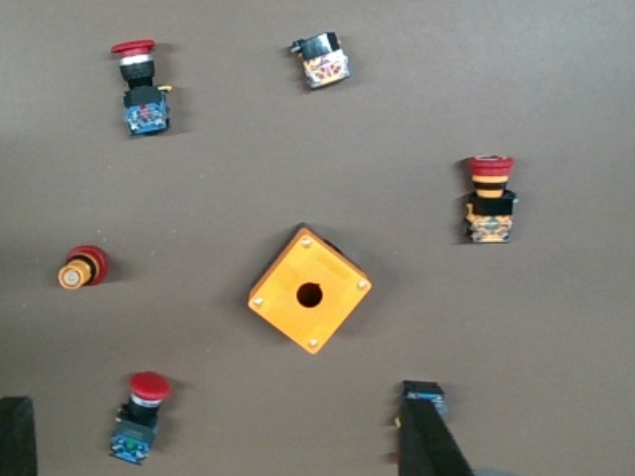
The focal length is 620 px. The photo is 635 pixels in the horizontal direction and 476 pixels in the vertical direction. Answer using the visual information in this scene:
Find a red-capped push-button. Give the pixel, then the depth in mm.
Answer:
(140, 417), 568 mm

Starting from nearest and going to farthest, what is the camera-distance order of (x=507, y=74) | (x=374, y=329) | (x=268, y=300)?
(x=268, y=300) → (x=507, y=74) → (x=374, y=329)

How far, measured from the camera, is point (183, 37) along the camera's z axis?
1.731 ft

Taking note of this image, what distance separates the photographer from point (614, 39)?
0.56m

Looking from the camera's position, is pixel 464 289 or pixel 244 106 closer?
pixel 244 106

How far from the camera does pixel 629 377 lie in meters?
0.62

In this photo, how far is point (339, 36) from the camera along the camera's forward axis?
537 millimetres

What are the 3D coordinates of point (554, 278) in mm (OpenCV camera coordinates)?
(217, 36, 593)

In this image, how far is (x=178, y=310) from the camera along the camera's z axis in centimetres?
57.5

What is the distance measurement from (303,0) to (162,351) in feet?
1.13

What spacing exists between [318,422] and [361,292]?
0.16m

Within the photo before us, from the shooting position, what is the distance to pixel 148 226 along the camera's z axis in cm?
55.7

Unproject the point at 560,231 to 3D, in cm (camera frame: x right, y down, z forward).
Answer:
(22.1, -0.7, 58.5)

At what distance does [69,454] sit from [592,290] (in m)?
0.52

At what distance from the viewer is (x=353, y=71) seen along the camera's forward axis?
21.42 inches

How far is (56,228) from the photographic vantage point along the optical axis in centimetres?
55.2

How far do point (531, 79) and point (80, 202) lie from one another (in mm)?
418
